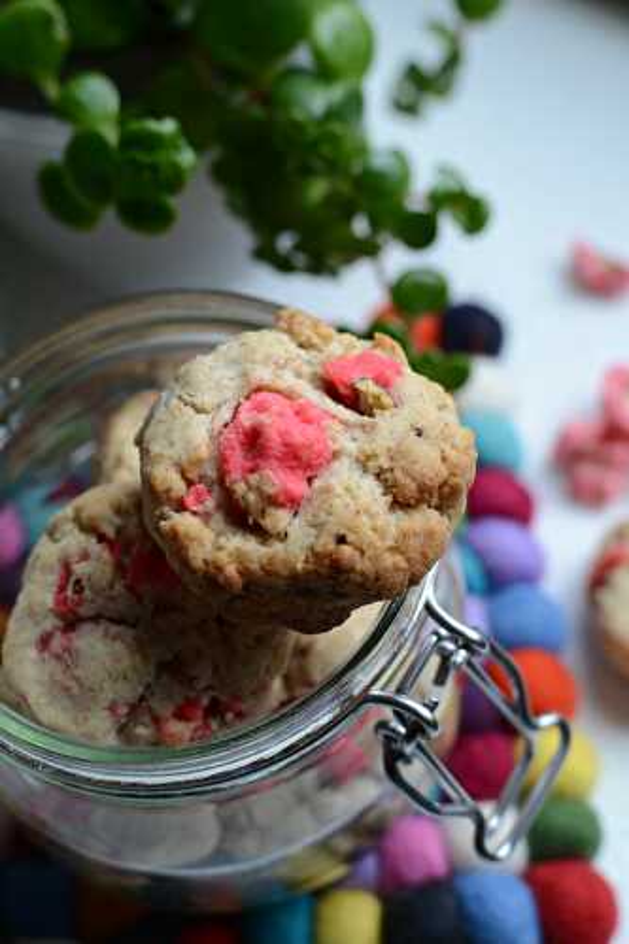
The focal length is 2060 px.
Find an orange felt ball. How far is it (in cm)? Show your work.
Location: (541, 682)
Edge pixels: (492, 663), (577, 701)
Size in pixels = √((577 - 492)² + (701 - 663)²) = 93 px
True size ≈ 2.2 cm
Distance = focal length × true size / size in pixels = 2060 × 2.2 / 93 = 48.7 cm
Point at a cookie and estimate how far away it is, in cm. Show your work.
Location: (303, 472)
Edge pixels: (144, 484), (473, 461)
Size in pixels = √((473 - 144)² + (484 - 461)²) = 330 px
True size ≈ 5.9 cm
Distance = focal length × true size / size in pixels = 2060 × 5.9 / 330 = 36.8 cm
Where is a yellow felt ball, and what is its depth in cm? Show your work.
Location: (571, 769)
Edge pixels: (518, 744), (595, 778)
Size in pixels = √((595 - 518)² + (778 - 744)²) = 84 px
True size ≈ 2.0 cm
Distance = focal length × true size / size in pixels = 2060 × 2.0 / 84 = 49.0 cm
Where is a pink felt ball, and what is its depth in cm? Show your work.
Location: (412, 854)
Edge pixels: (386, 890), (435, 824)
Size in pixels = √((435 - 386)² + (890 - 824)²) = 82 px
True size ≈ 1.9 cm
Distance = focal length × true size / size in pixels = 2060 × 1.9 / 82 = 47.7 cm
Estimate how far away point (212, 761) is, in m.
0.386
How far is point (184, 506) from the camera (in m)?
0.366
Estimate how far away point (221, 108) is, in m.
0.476
